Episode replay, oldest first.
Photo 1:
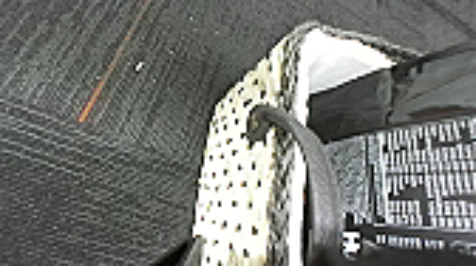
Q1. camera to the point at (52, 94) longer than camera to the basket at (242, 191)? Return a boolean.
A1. true

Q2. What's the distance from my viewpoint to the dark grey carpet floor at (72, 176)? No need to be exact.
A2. approximately 26cm

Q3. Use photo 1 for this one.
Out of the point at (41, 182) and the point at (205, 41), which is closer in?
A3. the point at (41, 182)

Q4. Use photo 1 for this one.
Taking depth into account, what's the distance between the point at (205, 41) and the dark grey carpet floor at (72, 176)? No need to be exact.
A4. approximately 24cm

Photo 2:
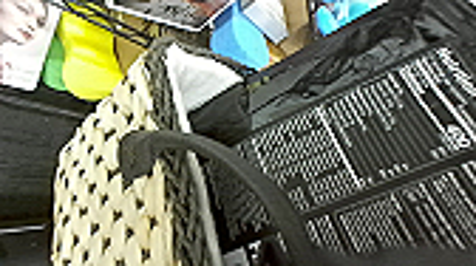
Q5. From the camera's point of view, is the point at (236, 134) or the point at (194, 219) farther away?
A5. the point at (236, 134)

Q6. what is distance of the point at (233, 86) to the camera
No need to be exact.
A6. approximately 24cm

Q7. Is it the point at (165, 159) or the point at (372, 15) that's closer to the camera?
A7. the point at (165, 159)

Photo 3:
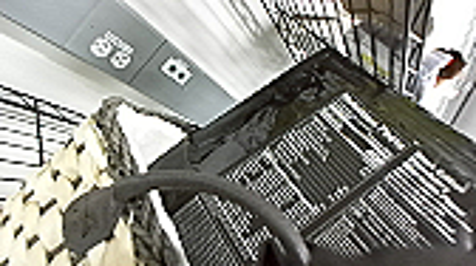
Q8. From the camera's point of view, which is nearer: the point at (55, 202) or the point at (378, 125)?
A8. the point at (55, 202)

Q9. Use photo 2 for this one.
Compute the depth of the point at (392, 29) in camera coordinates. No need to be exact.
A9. approximately 20cm

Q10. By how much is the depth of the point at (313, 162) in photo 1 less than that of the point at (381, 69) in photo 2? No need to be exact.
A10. 8cm

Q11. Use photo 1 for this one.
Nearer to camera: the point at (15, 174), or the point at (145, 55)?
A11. the point at (15, 174)

